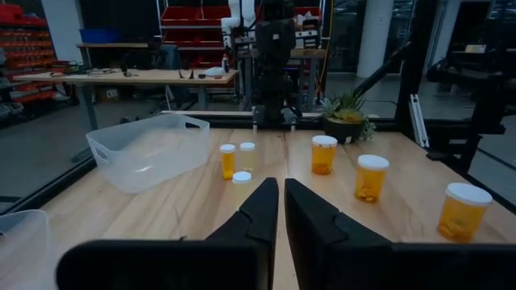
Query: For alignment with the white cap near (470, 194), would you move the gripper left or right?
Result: right
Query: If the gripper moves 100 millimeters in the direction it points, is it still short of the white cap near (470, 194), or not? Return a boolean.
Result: true
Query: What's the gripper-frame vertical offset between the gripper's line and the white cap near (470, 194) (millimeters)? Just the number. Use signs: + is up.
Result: -111
